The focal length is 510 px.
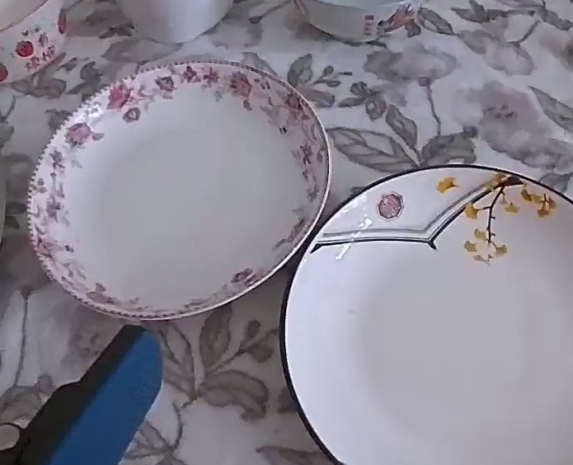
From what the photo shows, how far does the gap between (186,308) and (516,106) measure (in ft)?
0.839

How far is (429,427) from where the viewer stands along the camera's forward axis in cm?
21.8

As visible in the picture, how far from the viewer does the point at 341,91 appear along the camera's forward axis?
0.336 metres

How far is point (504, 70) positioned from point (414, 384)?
0.247 m

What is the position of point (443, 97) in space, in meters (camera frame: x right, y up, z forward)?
(0.108, 0.093, 0.329)

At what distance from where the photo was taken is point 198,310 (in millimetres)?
230

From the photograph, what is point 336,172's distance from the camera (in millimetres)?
299

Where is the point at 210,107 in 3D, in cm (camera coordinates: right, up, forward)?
(-5.2, 8.2, 32.8)

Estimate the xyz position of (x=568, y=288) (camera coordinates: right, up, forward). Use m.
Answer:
(0.149, -0.033, 0.241)

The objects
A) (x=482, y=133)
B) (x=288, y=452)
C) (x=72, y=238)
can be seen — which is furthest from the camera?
(x=482, y=133)

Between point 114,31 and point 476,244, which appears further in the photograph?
point 114,31

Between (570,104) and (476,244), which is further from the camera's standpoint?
(570,104)

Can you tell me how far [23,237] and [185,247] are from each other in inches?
4.38

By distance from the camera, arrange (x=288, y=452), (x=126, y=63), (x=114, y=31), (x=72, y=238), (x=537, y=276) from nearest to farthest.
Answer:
(x=288, y=452), (x=537, y=276), (x=72, y=238), (x=126, y=63), (x=114, y=31)

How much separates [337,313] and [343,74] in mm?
184

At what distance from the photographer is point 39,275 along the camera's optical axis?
10.83 inches

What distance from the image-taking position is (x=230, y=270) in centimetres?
26.5

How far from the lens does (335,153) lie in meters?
0.307

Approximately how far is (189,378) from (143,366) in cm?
14.8

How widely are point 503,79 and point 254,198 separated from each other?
0.669 feet

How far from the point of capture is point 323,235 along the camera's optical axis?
247mm

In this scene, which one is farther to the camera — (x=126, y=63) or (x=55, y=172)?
(x=126, y=63)

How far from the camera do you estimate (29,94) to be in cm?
36.0
